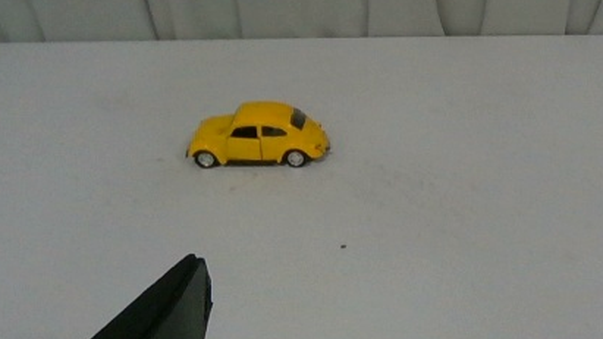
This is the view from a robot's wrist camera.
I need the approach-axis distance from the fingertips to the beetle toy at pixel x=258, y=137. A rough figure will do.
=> About 33 cm.
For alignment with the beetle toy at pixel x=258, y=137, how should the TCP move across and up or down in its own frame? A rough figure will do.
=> Left 10 cm and down 17 cm.
